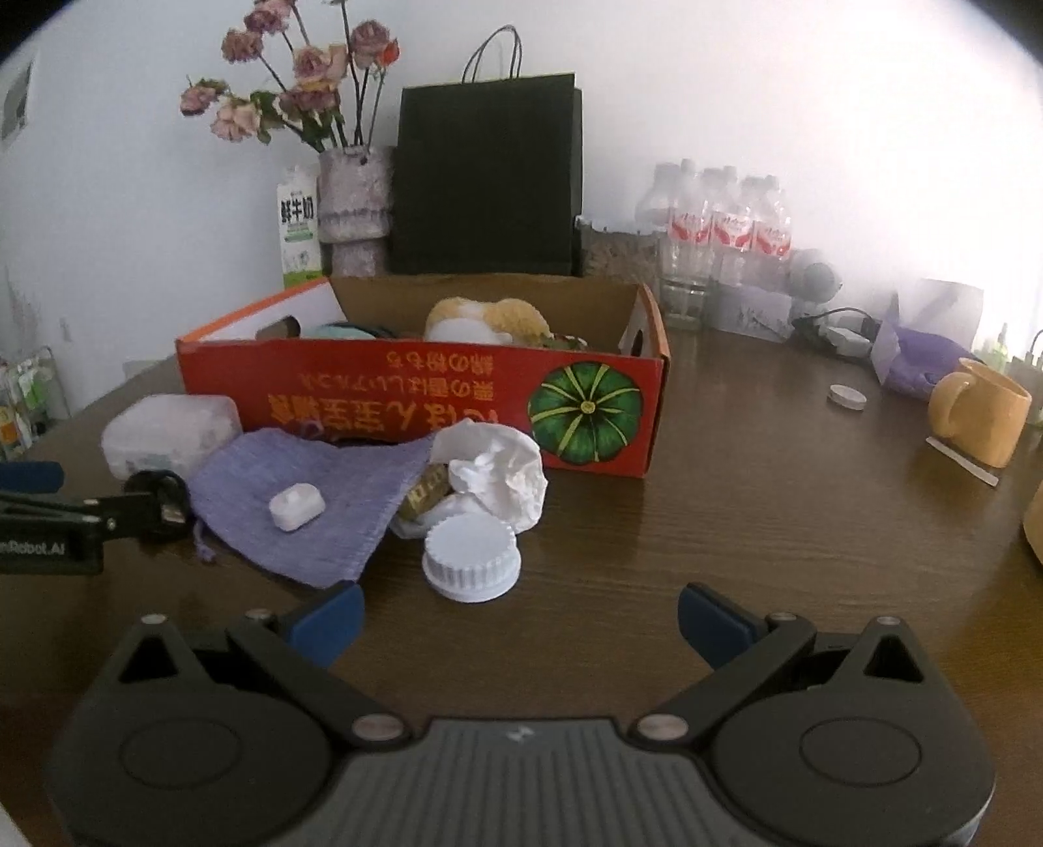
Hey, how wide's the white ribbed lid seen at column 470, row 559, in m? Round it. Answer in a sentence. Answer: The white ribbed lid seen at column 470, row 559 has a width of 0.04 m.
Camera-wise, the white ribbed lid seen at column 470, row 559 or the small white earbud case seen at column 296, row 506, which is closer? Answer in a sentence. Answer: Of the white ribbed lid seen at column 470, row 559 and the small white earbud case seen at column 296, row 506, the lower depth value goes to the white ribbed lid.
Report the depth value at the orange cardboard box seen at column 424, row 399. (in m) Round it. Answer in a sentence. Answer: The distance from the camera to the orange cardboard box seen at column 424, row 399 is 0.26 m.
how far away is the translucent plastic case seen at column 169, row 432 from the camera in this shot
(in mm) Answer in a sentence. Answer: The depth of the translucent plastic case seen at column 169, row 432 is 236 mm.
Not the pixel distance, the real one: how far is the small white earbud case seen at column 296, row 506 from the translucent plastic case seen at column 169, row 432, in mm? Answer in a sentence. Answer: The distance from the small white earbud case seen at column 296, row 506 to the translucent plastic case seen at column 169, row 432 is 112 mm.
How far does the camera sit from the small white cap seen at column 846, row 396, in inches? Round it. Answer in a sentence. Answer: The depth of the small white cap seen at column 846, row 396 is 15 in.
